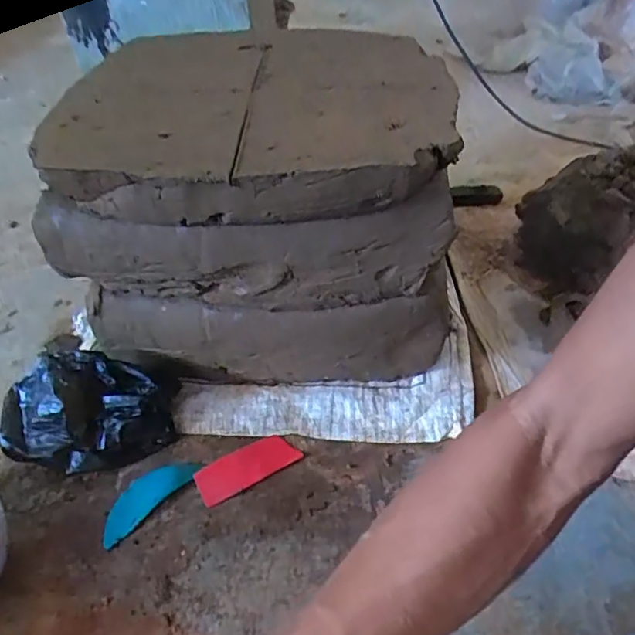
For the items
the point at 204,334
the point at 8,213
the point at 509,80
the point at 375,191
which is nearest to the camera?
the point at 375,191

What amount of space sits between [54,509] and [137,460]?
9.2 cm

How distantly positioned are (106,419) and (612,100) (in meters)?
1.083

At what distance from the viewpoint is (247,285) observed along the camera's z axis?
562 millimetres

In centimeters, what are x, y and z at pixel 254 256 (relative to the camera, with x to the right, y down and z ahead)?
(-5.9, -5.8, 53.4)

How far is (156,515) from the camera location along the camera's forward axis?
0.566 m

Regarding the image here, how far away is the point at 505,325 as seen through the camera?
2.356ft

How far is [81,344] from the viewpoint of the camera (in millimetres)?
772

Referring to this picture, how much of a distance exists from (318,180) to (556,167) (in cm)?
69.8

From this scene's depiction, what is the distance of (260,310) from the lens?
1.909 feet

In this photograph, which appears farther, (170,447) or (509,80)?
(509,80)

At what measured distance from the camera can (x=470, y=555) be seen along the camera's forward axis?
30.6 cm

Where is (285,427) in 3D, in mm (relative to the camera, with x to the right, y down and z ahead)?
(-36, 123, 631)

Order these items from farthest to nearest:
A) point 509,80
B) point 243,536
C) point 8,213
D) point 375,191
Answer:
point 509,80
point 8,213
point 243,536
point 375,191

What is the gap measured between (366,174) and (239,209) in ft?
0.374

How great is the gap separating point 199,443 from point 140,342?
133mm

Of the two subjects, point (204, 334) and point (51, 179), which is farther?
point (204, 334)

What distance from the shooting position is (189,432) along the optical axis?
641 millimetres

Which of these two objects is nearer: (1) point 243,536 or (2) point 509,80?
(1) point 243,536

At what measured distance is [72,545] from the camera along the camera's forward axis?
55.1cm

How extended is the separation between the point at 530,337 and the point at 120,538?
519 mm

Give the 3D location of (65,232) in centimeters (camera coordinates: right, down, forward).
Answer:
(-24.7, -8.3, 55.3)

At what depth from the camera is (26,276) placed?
34.96 inches
